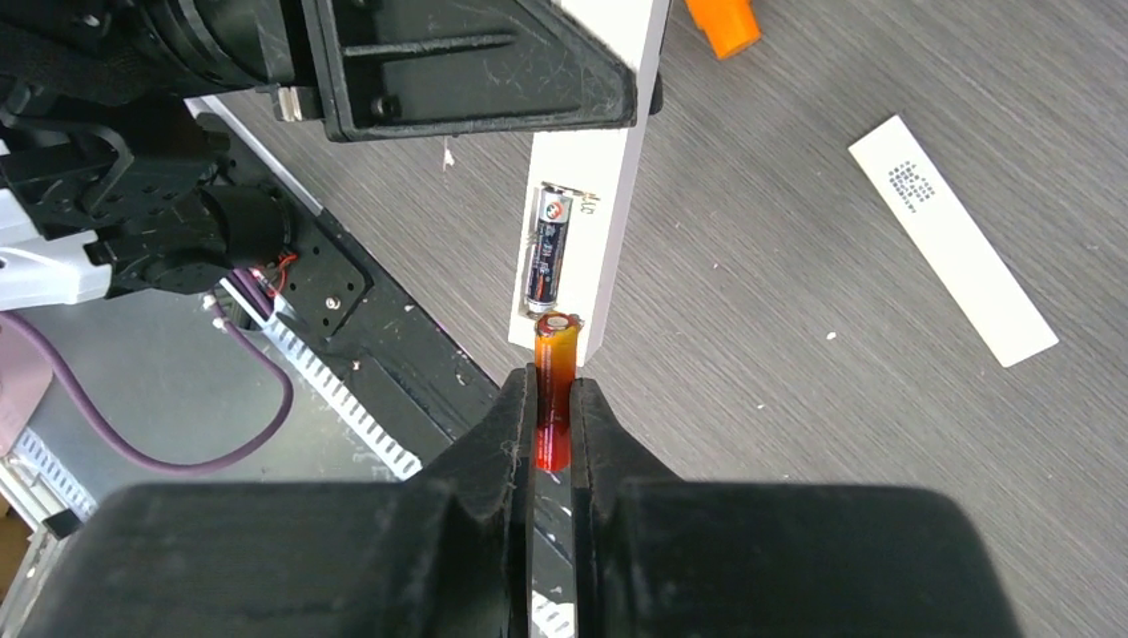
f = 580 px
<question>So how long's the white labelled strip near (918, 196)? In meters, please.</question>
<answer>0.151 m.</answer>
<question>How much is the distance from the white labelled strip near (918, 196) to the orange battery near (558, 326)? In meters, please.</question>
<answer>0.266 m.</answer>
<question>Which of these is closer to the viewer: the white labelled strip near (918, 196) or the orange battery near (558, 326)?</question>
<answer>The orange battery.</answer>
